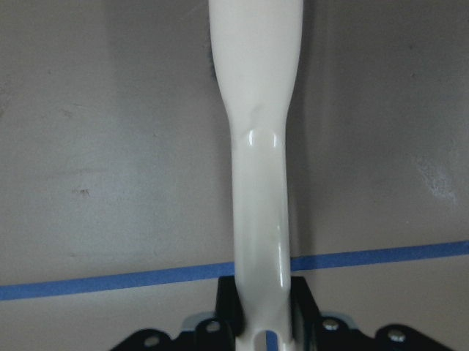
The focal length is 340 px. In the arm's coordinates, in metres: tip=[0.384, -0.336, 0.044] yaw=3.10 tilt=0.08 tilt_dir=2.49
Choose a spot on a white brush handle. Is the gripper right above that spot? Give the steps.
White brush handle: at (254, 33)
Going straight down, the gripper lands at: (261, 297)
Offset right in the picture ≈ -0.002 m
Offset up in the picture ≈ 0.117 m
Picture right, in the arm's axes = (cos(yaw), sin(yaw)) = (cos(3.10), sin(3.10)) = (-0.999, 0.042)
Picture up, in the arm's axes = (-sin(yaw), cos(yaw)) = (-0.042, -0.999)
Move = offset right · picture right + offset up · picture up = -0.002 · (-0.999, 0.042) + 0.117 · (-0.042, -0.999) = (-0.003, -0.117) m
Goal = tip + move = (0.384, -0.336) + (-0.003, -0.117) = (0.381, -0.453) m
Distance to move = √((-0.003)² + (-0.117)²) = 0.117 m
Lined up (within 0.02 m)? 0.117 ≥ 0.02, so no
